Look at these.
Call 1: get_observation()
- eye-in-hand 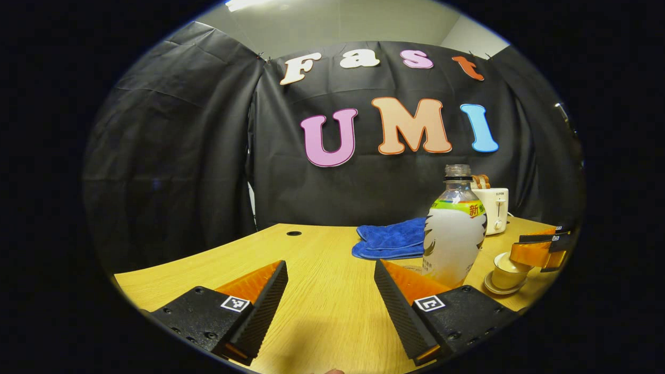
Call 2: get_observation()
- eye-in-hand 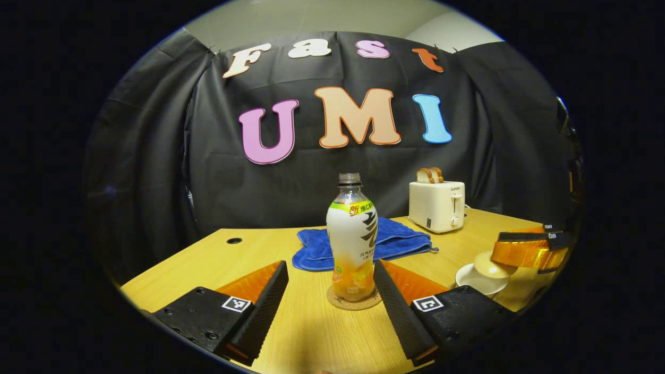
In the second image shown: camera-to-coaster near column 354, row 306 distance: 187 mm
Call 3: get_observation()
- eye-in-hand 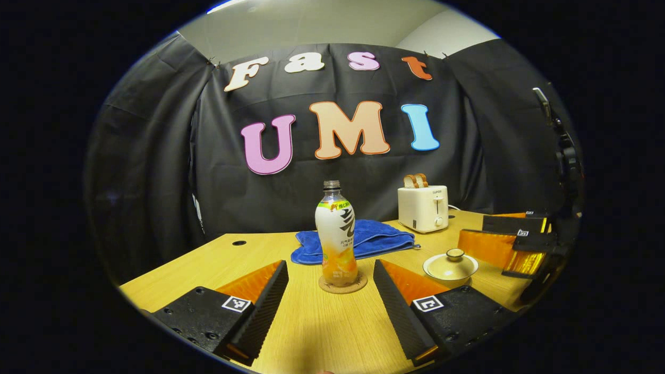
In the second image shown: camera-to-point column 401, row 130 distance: 712 mm
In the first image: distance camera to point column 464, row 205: 110 mm
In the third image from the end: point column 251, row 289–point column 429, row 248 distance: 155 mm
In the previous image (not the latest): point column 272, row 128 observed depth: 671 mm
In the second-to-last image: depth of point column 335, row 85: 667 mm
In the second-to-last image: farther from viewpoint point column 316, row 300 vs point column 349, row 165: Point column 349, row 165
